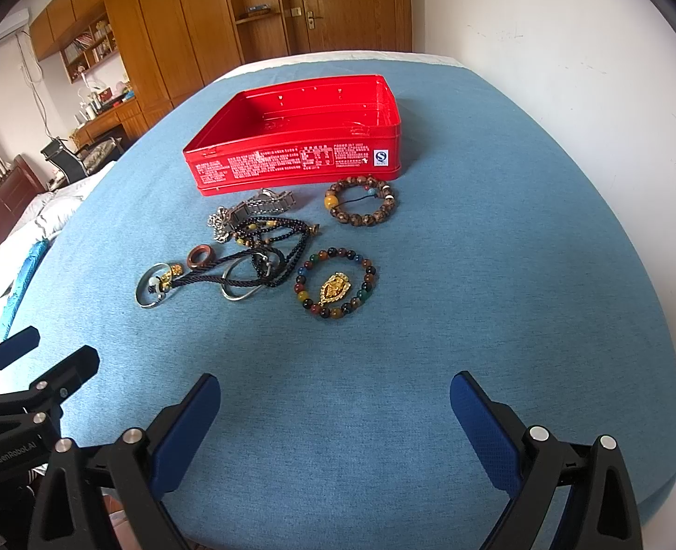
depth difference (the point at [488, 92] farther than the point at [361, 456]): 43.4 centimetres
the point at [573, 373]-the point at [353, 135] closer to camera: the point at [573, 373]
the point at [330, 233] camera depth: 25.7 centimetres
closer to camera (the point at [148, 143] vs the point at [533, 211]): the point at [533, 211]
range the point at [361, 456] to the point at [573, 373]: 16.9 centimetres
